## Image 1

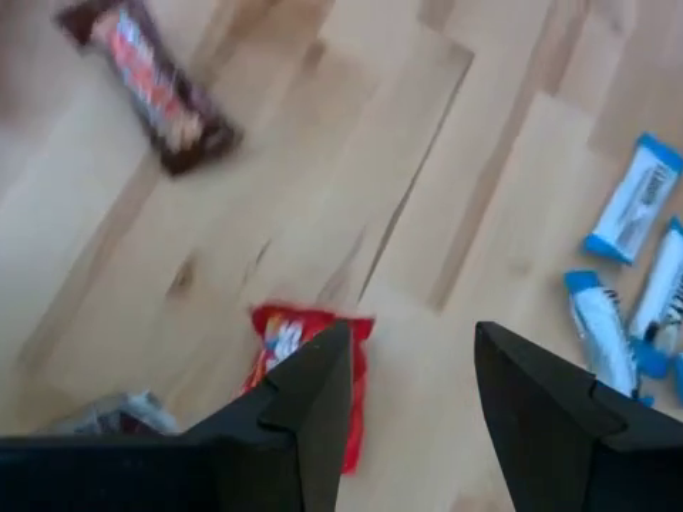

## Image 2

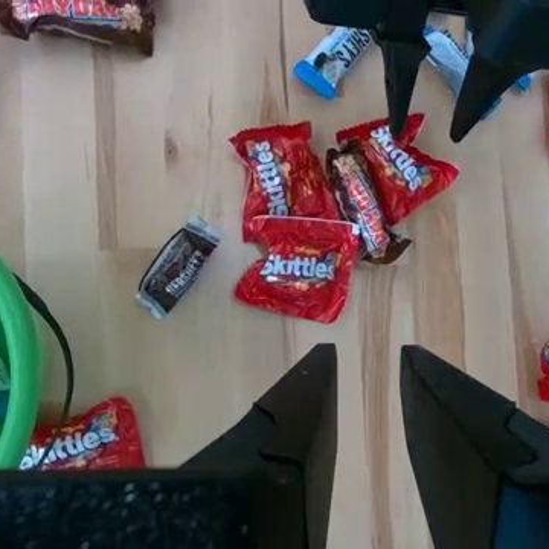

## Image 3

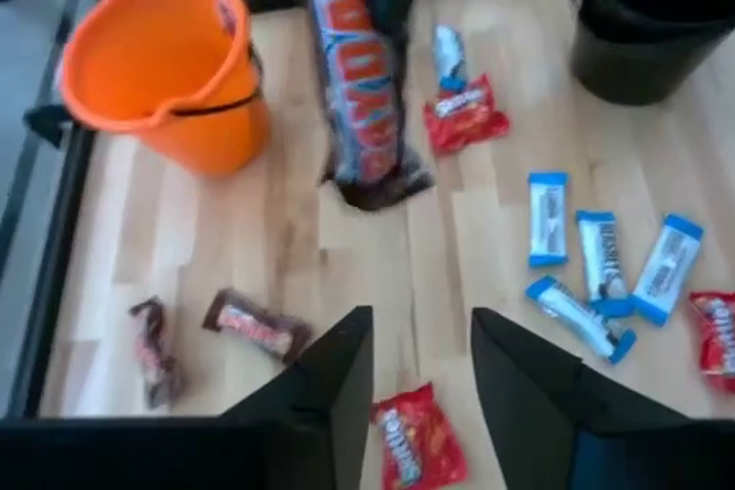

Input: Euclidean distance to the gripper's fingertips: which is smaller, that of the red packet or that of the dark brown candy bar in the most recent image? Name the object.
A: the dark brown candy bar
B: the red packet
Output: B
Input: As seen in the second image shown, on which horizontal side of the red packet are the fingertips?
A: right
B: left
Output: A
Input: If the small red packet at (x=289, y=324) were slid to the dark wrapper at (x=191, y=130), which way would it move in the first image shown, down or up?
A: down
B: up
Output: B
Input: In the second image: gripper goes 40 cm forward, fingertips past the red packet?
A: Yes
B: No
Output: A
